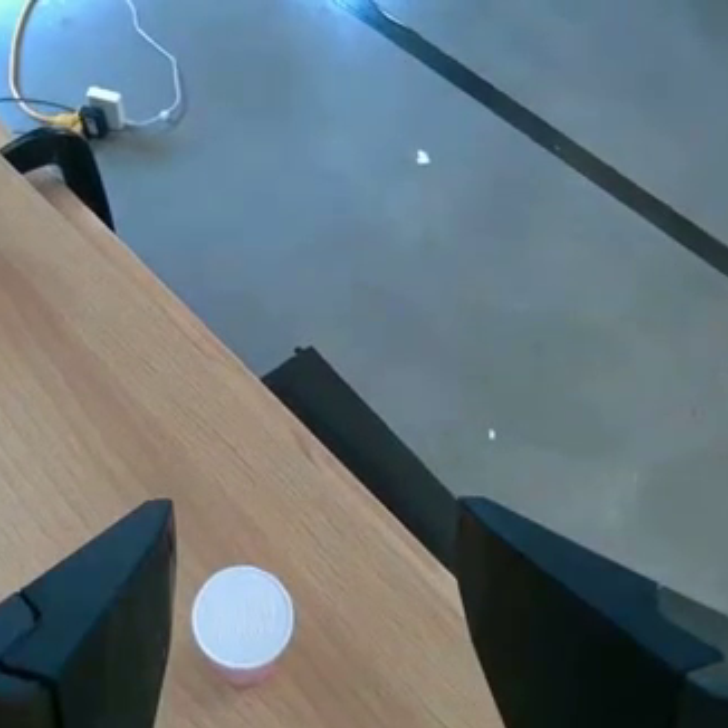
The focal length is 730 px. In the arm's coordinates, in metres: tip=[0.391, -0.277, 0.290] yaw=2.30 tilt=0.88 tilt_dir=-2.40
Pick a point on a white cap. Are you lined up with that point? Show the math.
White cap: pixel (244, 619)
Where the gripper would land if it went straight down: (294, 684)
Gap right in the picture ≈ -0.015 m
Gap up in the picture ≈ 0.006 m
Picture right, in the arm's axes = (cos(yaw), sin(yaw)) = (cos(2.30), sin(2.30)) = (-0.666, 0.746)
Picture up, in the arm's axes = (-sin(yaw), cos(yaw)) = (-0.746, -0.666)
Move = gap right × picture right + gap up × picture up = -0.015 × (-0.666, 0.746) + 0.006 × (-0.746, -0.666) = (0.006, -0.015) m
Target = tip + move = (0.391, -0.277) + (0.006, -0.015) = (0.397, -0.292) m
Distance to move = √(0.006² + (-0.015)²) = 0.016 m
Lined up (within 0.02 m)? 0.016 < 0.02, so yes
